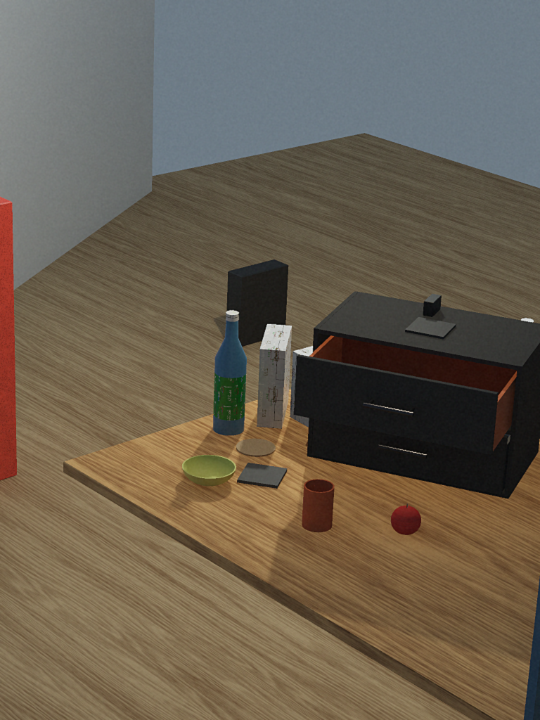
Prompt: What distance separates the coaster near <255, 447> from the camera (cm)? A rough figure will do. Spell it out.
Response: Four hundred eleven centimetres

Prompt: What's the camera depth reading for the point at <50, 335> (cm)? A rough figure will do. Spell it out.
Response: Seven hundred twenty-six centimetres

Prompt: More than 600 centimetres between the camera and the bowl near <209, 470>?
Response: No

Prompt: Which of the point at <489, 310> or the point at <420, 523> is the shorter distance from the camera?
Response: The point at <420, 523>

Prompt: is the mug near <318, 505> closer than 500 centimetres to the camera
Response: Yes

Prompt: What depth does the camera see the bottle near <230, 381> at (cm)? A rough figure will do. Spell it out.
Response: Four hundred twelve centimetres

